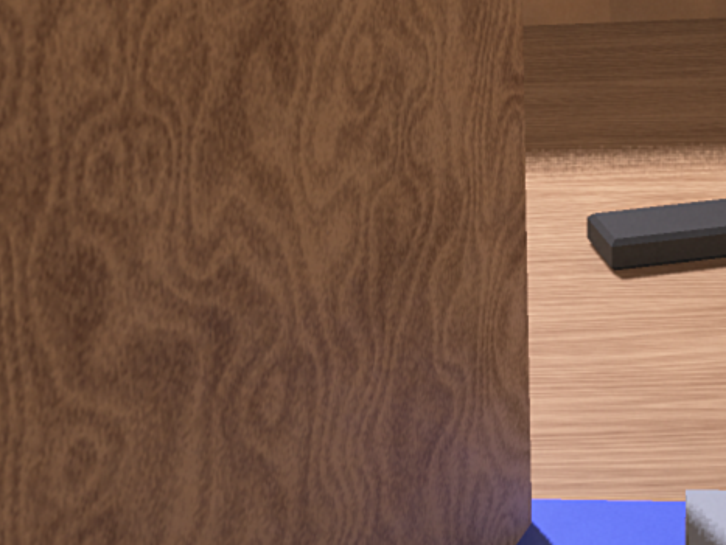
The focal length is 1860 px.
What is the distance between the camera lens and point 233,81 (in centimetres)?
31.3

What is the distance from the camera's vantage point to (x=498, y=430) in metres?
0.460

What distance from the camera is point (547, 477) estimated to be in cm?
51.8

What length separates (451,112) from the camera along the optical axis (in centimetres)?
40.6

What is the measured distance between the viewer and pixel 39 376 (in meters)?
0.270

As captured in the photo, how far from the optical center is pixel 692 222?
65.7 cm

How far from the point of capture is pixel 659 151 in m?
0.764

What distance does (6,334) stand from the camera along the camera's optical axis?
10.29 inches

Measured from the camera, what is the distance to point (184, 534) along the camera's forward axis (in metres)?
0.317

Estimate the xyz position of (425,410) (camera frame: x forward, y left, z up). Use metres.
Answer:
(0.413, -0.014, -0.031)
